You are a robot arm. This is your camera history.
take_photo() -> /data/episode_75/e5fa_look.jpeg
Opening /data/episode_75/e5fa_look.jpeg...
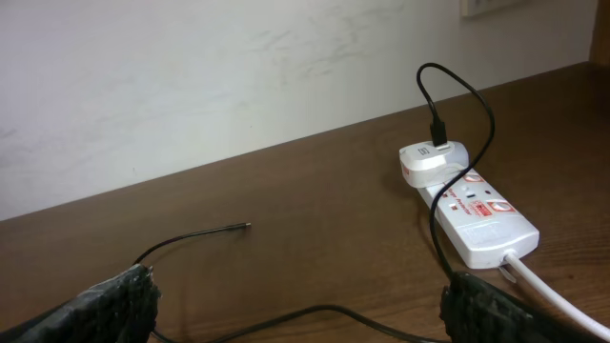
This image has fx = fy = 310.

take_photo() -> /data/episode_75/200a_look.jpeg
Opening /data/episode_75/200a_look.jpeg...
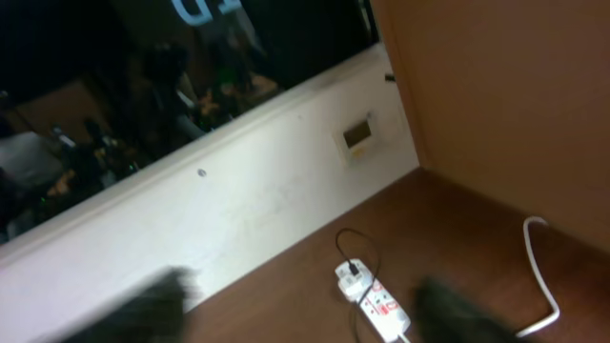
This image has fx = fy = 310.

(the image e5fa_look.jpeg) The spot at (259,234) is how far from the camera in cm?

40 centimetres.

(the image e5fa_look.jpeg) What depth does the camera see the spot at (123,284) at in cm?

8 centimetres.

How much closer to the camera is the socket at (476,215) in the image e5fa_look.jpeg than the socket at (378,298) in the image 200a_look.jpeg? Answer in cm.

34 centimetres.

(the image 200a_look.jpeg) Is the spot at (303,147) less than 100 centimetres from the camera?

Yes.

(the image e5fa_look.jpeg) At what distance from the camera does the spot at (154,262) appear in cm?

41 centimetres.

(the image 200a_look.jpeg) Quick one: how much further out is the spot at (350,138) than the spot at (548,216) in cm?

21 centimetres.

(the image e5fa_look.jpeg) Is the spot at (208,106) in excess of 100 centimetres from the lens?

No.

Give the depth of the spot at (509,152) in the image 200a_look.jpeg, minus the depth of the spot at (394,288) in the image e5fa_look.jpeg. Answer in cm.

35 centimetres.

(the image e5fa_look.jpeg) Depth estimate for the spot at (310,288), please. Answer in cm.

31 centimetres.

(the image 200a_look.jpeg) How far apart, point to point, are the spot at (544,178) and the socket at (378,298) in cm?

40 centimetres.

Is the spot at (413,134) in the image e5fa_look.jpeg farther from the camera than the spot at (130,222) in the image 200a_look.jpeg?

No.

